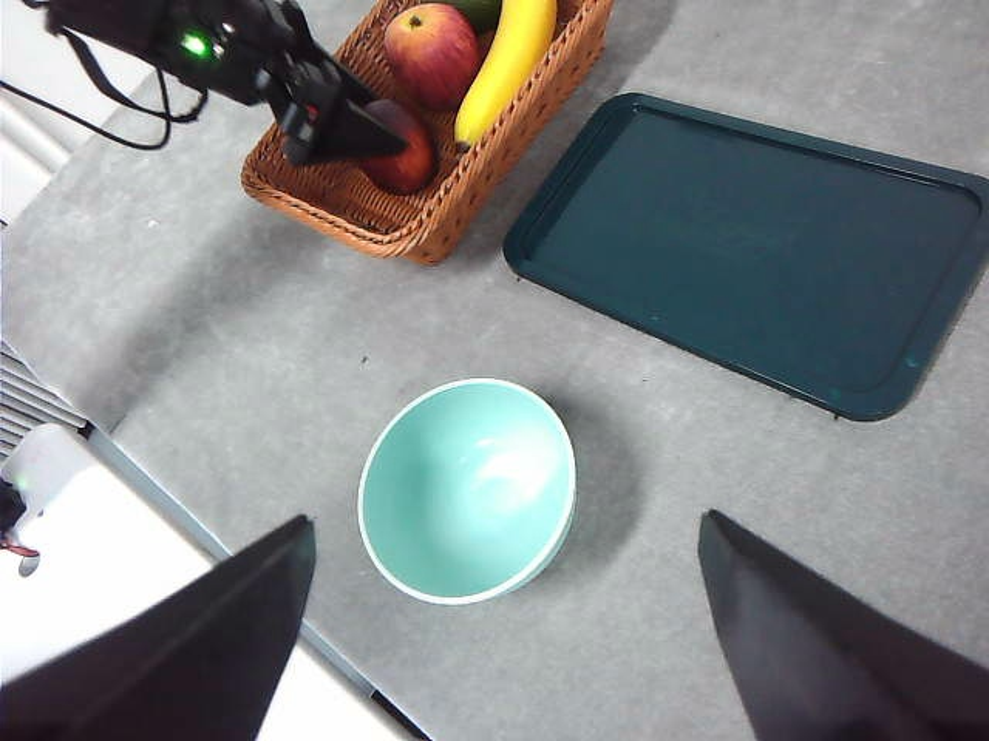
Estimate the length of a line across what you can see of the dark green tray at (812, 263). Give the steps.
Physical size: about 26.2 cm
Edges: (567, 153), (954, 314)
Size in pixels = sqrt((954 - 567)^2 + (314 - 153)^2) = 419 px
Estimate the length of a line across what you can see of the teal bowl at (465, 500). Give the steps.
Physical size: about 11.8 cm
Edges: (466, 380), (466, 602)
Size in pixels = 602 - 380 = 222 px
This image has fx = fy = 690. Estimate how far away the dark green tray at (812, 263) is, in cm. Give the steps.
Distance from the camera = focal length * physical size / size in pixels = 690 * 26.2 / 419 = 43.1 cm
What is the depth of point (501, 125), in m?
0.46
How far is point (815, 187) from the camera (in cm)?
42.2
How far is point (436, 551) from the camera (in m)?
0.38
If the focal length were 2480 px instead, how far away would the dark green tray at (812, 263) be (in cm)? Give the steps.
Distance from the camera = focal length * physical size / size in pixels = 2480 * 26.2 / 419 = 155.1 cm
